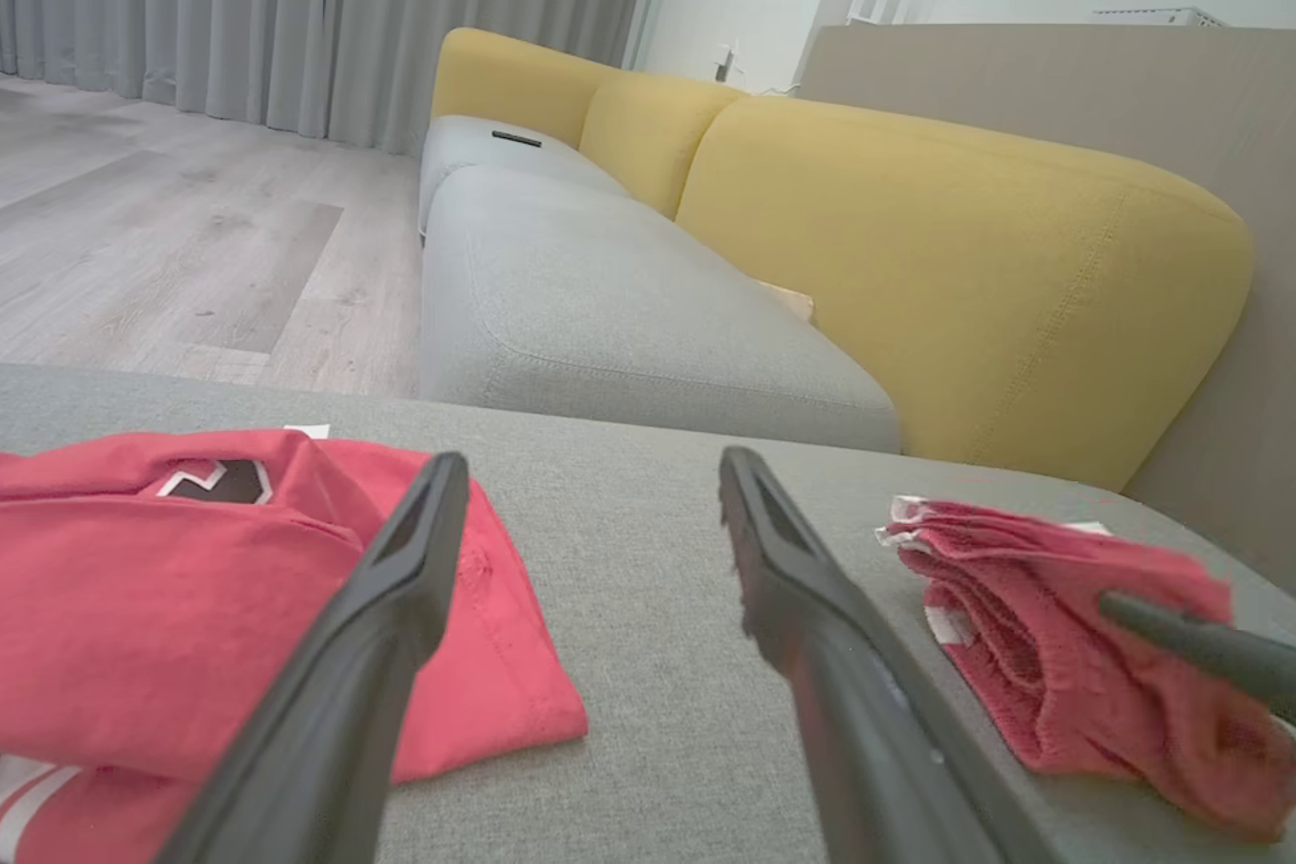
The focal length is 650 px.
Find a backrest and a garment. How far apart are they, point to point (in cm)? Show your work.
Backrest: pixel (1022, 270), depth: about 73.2 cm
Garment: pixel (1105, 709), depth: about 26.0 cm
Gap in the image plane: about 40.2 cm
Depth gap = 73.2 - 26.0 = 47.2 cm
Total distance = sqrt(gap in the image plane^2 + depth gap^2) = sqrt(40.2^2 + 47.2^2) = 62.0 cm
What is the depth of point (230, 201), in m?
1.985
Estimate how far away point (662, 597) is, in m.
0.303
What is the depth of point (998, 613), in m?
0.290
